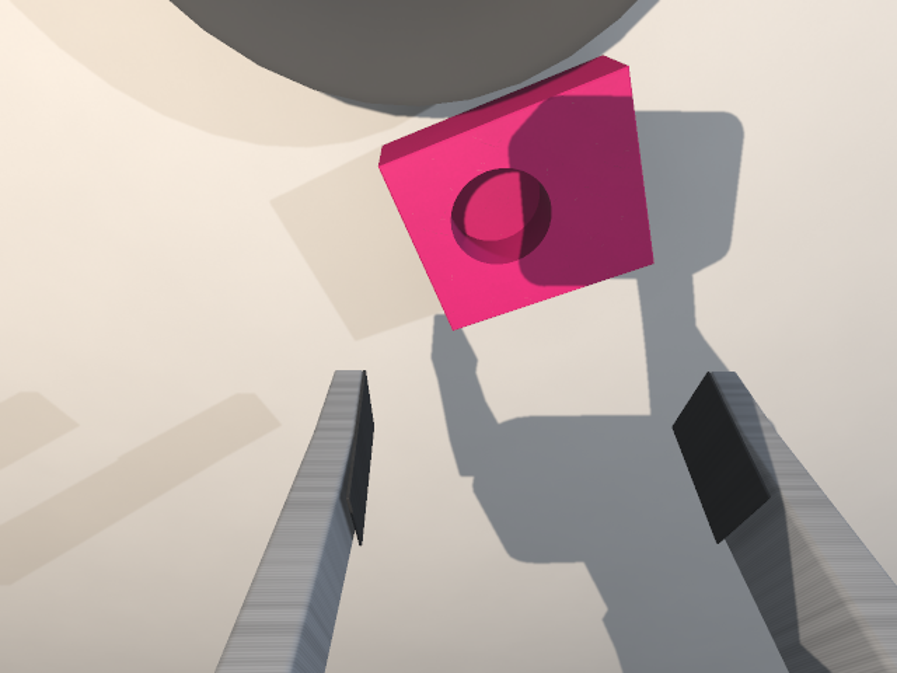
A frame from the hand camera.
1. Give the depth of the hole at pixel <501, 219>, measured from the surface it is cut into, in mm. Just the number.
17
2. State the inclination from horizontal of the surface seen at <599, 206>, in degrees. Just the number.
0
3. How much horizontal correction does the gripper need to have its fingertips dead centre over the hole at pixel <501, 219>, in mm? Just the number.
23
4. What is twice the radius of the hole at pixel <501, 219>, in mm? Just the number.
31
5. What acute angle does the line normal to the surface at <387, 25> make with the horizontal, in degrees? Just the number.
63
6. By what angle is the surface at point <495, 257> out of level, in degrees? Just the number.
89
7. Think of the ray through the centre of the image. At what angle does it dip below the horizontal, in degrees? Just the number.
53
